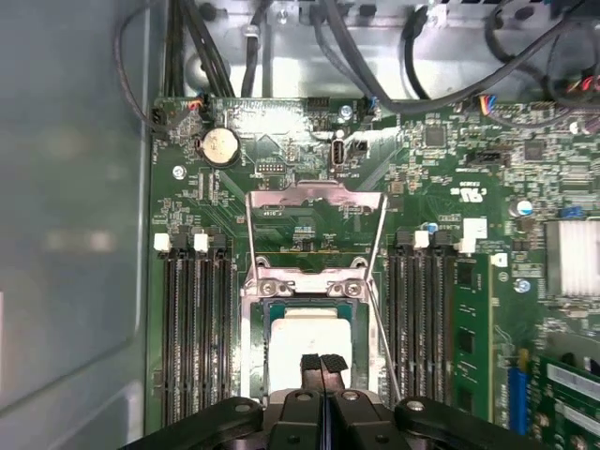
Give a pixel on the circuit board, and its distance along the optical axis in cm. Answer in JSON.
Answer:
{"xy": [441, 201], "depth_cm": 21.2}

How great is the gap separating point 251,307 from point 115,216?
8.4 centimetres

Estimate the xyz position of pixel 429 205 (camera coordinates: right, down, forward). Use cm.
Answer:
(7.5, -1.3, 21.2)

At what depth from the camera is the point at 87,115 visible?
0.491ft

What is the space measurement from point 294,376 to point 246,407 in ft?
0.316

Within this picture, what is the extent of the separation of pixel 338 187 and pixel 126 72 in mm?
123

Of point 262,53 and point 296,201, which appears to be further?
point 262,53

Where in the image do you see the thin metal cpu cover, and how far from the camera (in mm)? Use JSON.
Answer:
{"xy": [314, 196], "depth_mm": 208}

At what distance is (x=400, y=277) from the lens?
207 mm

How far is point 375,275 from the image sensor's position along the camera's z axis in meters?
0.209

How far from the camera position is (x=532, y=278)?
0.691 feet

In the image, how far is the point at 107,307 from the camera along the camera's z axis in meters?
0.168

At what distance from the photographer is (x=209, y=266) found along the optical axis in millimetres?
205

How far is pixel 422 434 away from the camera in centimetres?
9.7

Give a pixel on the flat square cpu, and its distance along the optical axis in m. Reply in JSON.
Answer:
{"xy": [302, 340], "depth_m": 0.198}

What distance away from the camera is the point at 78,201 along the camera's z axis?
145 millimetres

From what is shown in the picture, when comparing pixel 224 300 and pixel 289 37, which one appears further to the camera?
pixel 289 37

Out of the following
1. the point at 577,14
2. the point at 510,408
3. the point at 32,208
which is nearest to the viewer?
the point at 32,208

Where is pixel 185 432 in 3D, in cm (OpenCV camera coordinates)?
(-2.7, 5.0, 9.0)

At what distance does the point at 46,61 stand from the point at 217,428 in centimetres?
12.8
